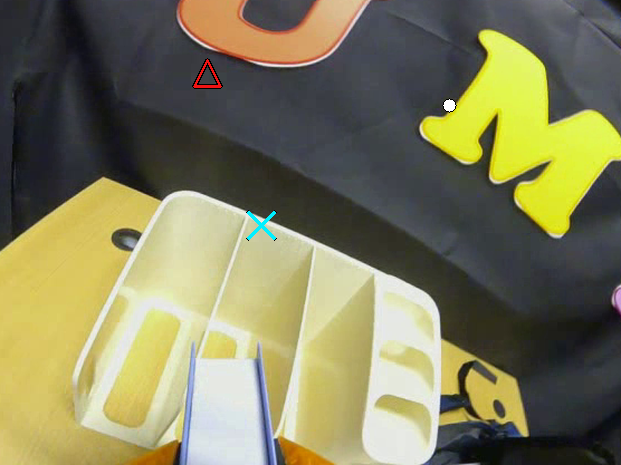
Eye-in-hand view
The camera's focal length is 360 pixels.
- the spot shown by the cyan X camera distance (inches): 14.3
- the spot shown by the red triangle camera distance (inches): 19.8
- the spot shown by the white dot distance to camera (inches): 20.0
